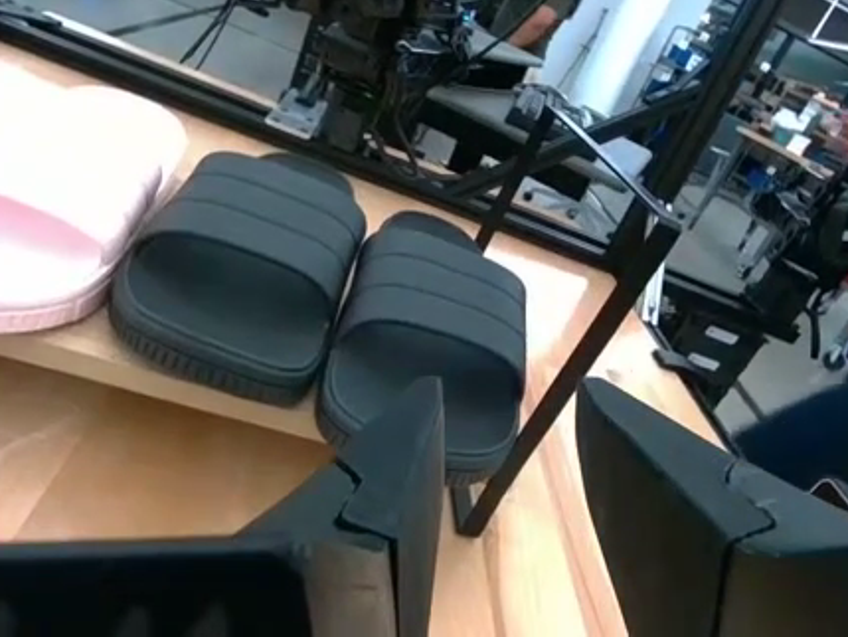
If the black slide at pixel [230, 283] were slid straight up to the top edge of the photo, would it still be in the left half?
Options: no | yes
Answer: yes
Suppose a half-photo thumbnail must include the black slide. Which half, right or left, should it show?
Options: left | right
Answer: left
